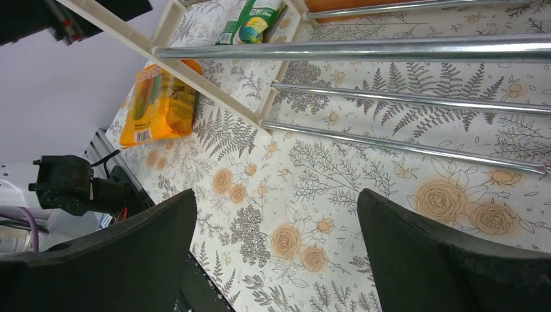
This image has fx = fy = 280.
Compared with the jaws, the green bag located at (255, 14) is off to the left.
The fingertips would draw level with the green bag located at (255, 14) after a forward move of 15.8 inches.
